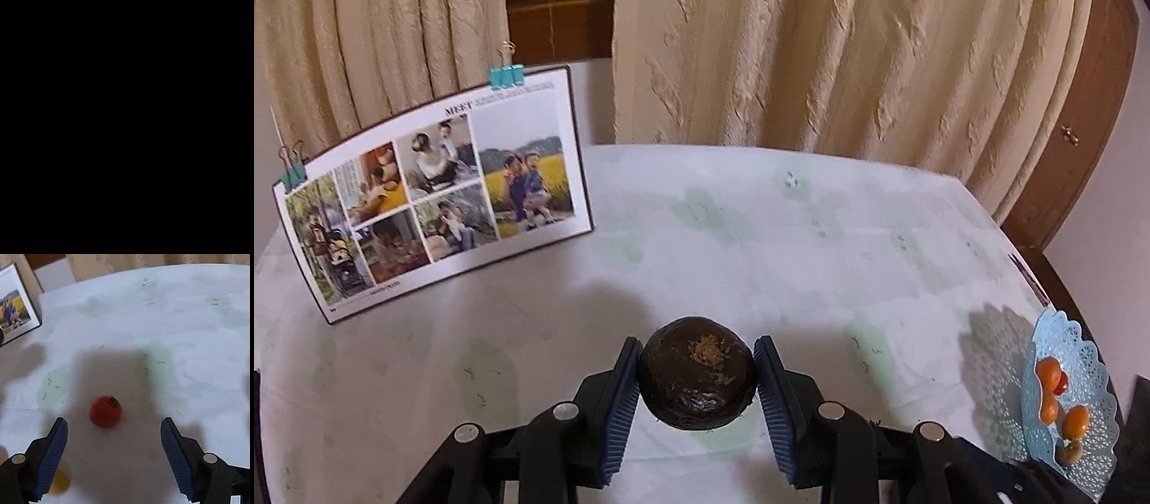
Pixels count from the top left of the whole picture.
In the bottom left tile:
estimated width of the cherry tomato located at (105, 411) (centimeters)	2.8
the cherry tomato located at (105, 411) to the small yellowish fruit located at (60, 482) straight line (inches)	2.8
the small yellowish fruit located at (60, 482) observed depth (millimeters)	130
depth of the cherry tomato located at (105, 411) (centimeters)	15.6
